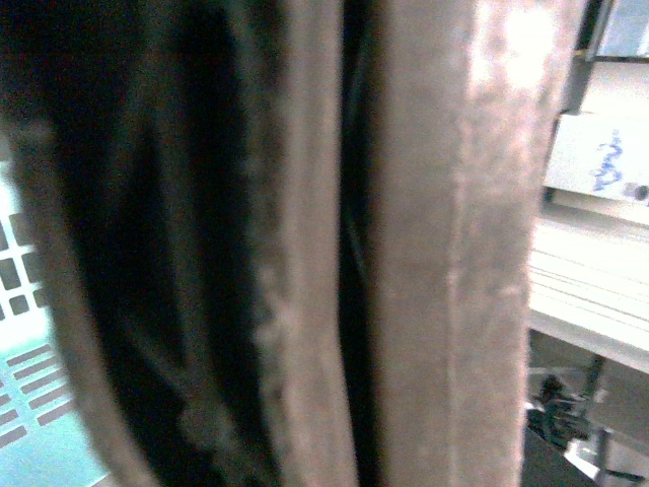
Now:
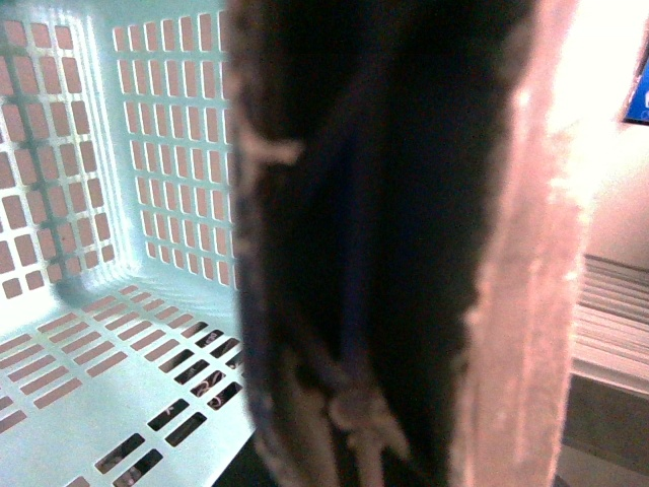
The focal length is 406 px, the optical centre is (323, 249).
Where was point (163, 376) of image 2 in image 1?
out of view
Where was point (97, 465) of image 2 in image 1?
out of view
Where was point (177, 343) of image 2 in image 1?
out of view
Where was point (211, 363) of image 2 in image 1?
out of view
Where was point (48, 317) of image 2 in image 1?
out of view
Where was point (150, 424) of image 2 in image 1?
out of view
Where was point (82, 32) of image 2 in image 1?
out of view
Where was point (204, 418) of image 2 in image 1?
out of view
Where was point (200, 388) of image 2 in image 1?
out of view
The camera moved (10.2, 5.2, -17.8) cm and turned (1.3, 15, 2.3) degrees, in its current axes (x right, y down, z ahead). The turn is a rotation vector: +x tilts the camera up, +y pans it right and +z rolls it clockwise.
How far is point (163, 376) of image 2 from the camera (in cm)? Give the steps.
In image 1: out of view, so can't triangulate
Estimated depth ≈ 25.6 cm
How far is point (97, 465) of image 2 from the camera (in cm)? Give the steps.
In image 1: out of view, so can't triangulate
Estimated depth ≈ 20.7 cm
